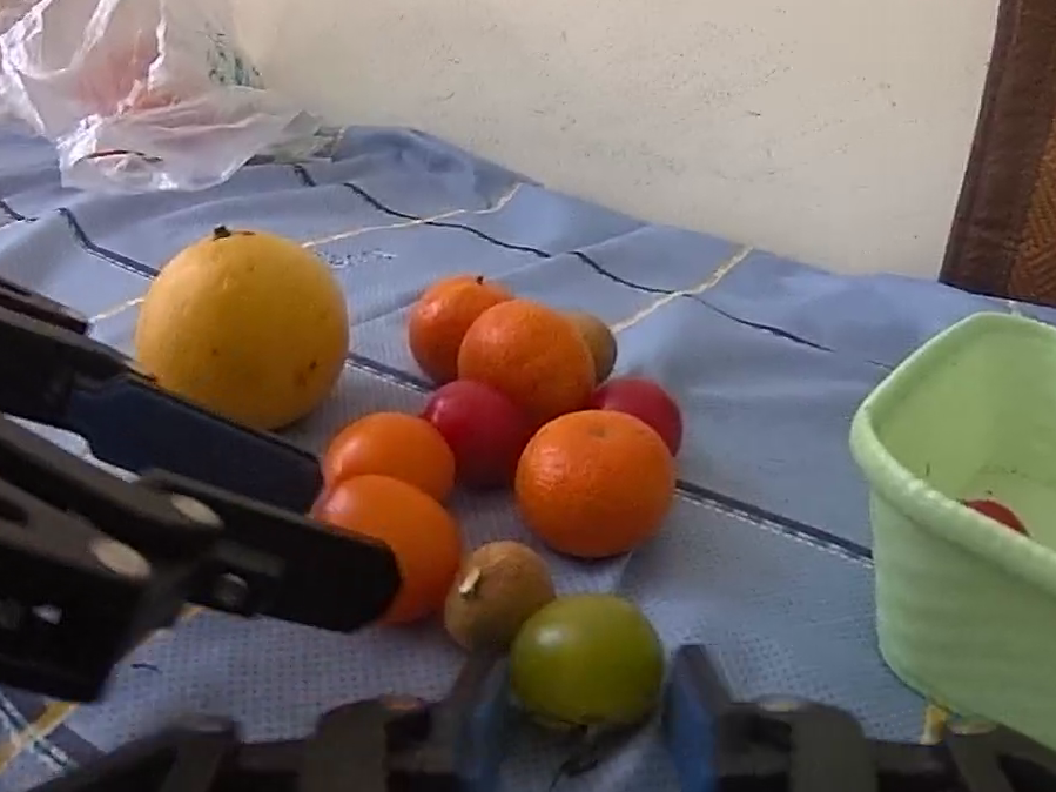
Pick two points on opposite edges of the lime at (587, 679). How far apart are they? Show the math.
True size: about 2.5 cm
Edge pixels: (587, 595), (587, 729)
Size in pixels = 729 - 595 = 134 px
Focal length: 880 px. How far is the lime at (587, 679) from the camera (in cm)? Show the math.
Depth = focal length * true size / size in pixels = 880 * 2.5 / 134 = 16.4 cm
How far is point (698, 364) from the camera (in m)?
0.321
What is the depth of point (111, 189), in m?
0.408
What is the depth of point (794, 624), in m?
0.199
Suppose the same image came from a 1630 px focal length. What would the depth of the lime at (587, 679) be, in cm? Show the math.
Depth = focal length * true size / size in pixels = 1630 * 2.5 / 134 = 30.4 cm
